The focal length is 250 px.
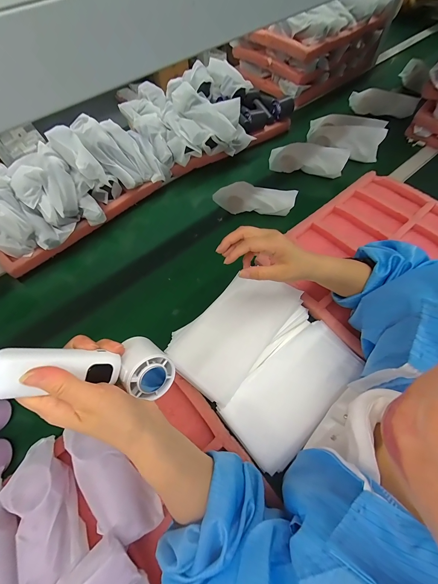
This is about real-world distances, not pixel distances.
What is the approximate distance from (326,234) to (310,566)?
54.1 cm

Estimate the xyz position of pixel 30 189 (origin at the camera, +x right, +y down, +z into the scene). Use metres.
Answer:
(-0.417, -0.227, 0.564)

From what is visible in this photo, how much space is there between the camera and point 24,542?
31.5 centimetres

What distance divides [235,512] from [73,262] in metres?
0.639

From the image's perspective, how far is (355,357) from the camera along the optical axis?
1.424ft

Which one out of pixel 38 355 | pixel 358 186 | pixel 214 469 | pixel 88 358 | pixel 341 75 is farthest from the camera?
pixel 341 75

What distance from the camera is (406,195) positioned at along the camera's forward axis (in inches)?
24.88

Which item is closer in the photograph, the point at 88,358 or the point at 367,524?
the point at 367,524

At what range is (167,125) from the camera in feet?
2.360

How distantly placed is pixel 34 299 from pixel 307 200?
0.845m

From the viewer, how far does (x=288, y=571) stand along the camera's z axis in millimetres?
206

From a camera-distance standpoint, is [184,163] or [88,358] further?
[184,163]

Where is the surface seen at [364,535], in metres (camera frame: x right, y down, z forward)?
(0.094, 0.158, 0.164)

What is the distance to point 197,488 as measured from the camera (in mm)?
253

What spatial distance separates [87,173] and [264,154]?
48.8 cm

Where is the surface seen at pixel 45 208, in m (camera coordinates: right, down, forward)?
(-0.386, -0.185, 0.566)

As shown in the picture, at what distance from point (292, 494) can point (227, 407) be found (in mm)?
148

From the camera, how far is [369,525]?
16.9cm

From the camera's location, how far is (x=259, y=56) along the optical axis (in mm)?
847

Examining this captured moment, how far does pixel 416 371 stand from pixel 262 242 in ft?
0.714

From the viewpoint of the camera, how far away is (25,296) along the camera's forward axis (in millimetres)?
636

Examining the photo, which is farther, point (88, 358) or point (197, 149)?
point (197, 149)

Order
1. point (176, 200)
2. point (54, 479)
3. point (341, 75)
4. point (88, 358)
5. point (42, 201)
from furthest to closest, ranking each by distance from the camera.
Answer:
point (341, 75) > point (176, 200) > point (42, 201) > point (54, 479) > point (88, 358)
